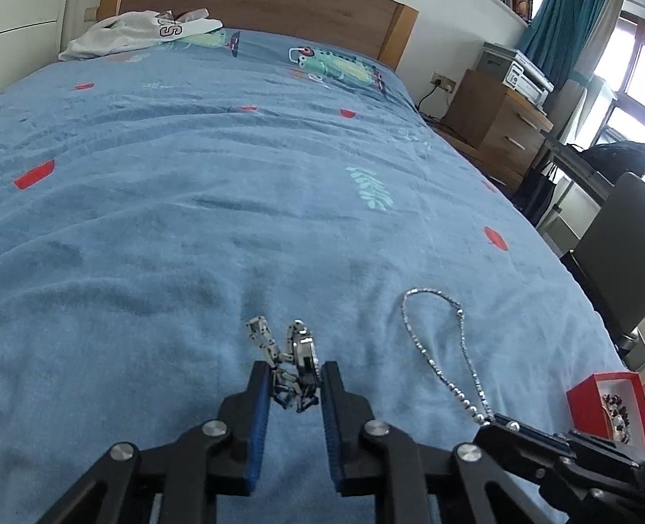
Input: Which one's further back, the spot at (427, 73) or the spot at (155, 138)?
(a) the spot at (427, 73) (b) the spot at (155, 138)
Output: a
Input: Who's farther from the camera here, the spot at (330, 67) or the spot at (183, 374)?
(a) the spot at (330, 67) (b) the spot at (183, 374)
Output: a
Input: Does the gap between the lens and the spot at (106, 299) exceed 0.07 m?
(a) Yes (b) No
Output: a
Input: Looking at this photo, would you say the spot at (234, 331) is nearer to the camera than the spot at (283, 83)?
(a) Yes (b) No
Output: a
